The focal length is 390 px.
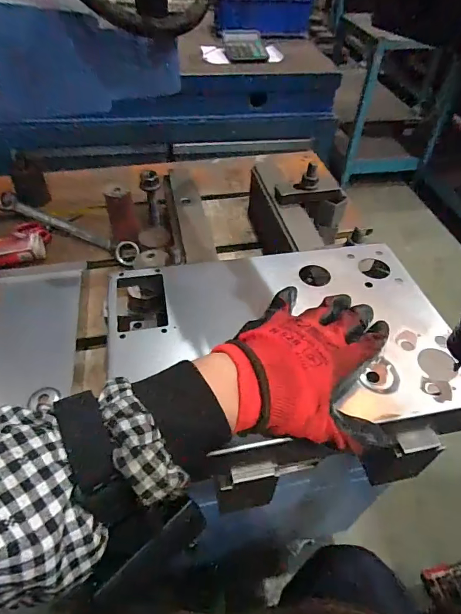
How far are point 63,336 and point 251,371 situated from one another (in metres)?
0.405

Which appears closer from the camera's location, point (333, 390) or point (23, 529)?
point (23, 529)

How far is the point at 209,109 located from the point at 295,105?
0.264 metres

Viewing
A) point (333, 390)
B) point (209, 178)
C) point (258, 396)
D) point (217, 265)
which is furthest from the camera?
point (209, 178)

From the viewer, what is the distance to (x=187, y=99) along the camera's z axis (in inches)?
41.83

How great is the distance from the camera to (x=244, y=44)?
113.0 centimetres

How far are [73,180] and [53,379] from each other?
38.6cm

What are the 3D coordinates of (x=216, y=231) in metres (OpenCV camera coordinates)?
(-0.023, -0.124, 0.644)

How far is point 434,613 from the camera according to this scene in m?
0.894

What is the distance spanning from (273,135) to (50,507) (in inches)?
48.01

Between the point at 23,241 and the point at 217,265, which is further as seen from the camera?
the point at 23,241

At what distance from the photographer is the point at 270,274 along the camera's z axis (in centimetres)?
39.9

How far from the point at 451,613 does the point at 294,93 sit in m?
1.352

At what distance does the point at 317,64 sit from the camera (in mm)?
1128

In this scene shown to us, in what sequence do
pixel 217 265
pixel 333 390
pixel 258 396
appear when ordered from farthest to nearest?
pixel 217 265 → pixel 333 390 → pixel 258 396

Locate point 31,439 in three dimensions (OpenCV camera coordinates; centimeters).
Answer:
(-9.9, 6.6, 19.5)

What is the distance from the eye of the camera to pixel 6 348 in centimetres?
52.7

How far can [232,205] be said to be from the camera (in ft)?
2.343

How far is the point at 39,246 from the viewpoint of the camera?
58.7 centimetres

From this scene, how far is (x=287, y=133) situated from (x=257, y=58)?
222mm

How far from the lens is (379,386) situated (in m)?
0.316

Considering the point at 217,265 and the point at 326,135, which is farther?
the point at 326,135

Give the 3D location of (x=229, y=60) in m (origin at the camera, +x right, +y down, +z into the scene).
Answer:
(-0.004, -0.725, 1.148)
